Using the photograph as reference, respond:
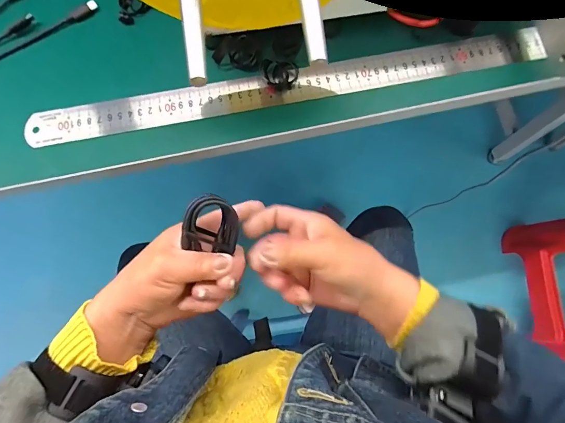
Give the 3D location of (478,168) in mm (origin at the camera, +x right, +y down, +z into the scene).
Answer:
(681, -148, 1111)

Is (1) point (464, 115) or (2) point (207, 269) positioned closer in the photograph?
(2) point (207, 269)

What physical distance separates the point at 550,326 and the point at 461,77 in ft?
2.69

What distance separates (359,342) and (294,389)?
262mm

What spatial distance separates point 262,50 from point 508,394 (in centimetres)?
36.5

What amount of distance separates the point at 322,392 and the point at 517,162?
1139mm

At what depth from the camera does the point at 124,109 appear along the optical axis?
34.0cm

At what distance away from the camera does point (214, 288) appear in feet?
0.84

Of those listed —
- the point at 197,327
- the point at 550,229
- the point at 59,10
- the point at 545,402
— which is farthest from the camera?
the point at 550,229

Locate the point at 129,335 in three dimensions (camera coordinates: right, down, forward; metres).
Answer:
(-0.117, 0.096, 0.263)

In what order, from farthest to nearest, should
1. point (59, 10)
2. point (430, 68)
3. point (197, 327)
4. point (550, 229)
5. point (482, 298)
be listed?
point (482, 298), point (550, 229), point (197, 327), point (59, 10), point (430, 68)

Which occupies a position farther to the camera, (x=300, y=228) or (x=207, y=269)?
(x=300, y=228)

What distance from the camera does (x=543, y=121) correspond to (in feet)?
2.86

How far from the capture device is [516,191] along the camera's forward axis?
1026 mm

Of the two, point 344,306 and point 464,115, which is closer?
point 344,306

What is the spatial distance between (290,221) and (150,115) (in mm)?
179

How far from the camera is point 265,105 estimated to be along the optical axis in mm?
335

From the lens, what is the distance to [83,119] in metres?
0.34

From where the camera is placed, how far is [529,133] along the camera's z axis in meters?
0.93

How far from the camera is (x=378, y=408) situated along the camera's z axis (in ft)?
0.67

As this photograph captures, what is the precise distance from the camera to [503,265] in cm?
101.3

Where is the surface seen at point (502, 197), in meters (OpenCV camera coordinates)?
(0.726, -0.046, 1.054)

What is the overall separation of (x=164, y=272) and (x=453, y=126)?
119.5 cm
